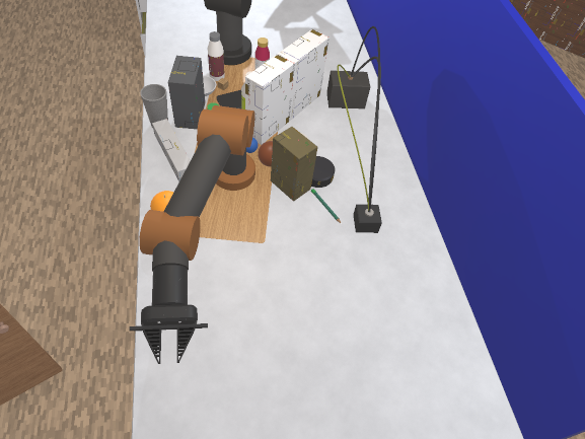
The distance from the camera to the spot at pixel (429, 188) is 1.3 m.
Seen from the camera, the box at (293, 162) lies at a depth of 1.1 m.
The camera's distance to the bottle at (215, 57) is greater than its distance to the spot at pixel (178, 173) by 0.2 m.
The spot at pixel (270, 67) appears at a camera distance of 1.2 m.
The spot at pixel (37, 260) and the spot at pixel (97, 413) differ in depth, and the closer of them is the spot at pixel (97, 413).
The spot at pixel (336, 125) lies at roughly 1.4 m from the camera.
The photo places the spot at pixel (378, 224) at a depth of 1.1 m.
